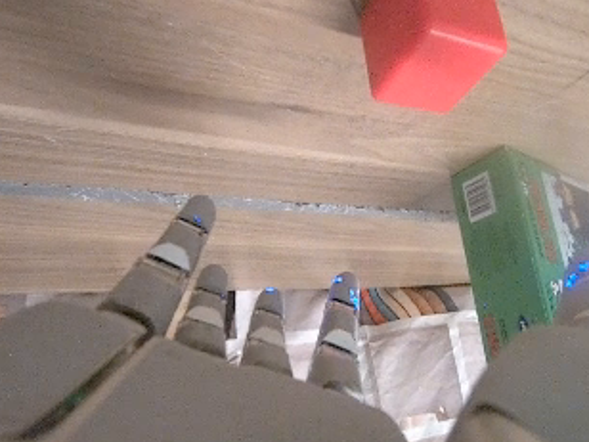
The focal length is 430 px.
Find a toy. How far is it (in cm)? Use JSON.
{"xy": [431, 22], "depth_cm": 15.1}
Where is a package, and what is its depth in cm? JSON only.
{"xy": [524, 209], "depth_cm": 30.6}
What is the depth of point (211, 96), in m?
0.227
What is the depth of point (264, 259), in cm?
47.9
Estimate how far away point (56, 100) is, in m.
0.215
